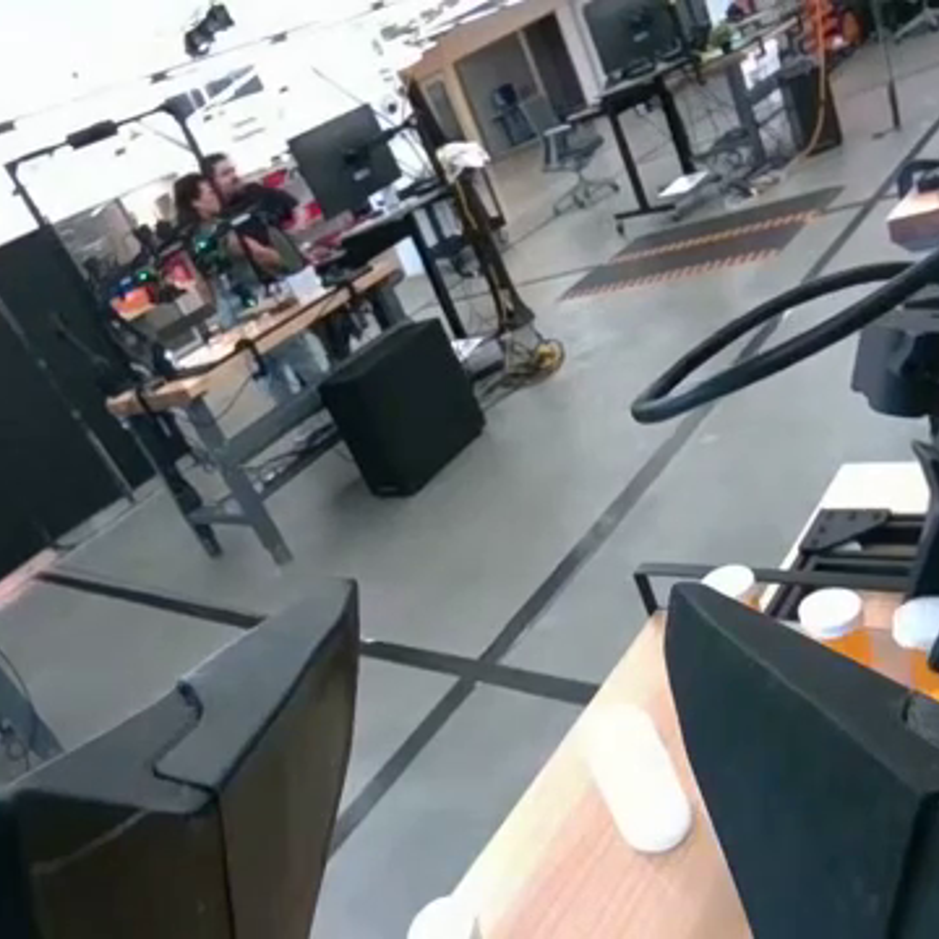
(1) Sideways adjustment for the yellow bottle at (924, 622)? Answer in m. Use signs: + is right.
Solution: 0.180
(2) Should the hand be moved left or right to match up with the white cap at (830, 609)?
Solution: right
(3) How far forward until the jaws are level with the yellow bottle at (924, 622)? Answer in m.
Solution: 0.203
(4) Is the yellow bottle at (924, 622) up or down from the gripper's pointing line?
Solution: down
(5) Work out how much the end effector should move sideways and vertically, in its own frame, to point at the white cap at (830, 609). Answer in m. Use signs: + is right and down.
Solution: 0.158, 0.128
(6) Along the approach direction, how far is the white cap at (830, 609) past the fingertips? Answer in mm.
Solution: 237
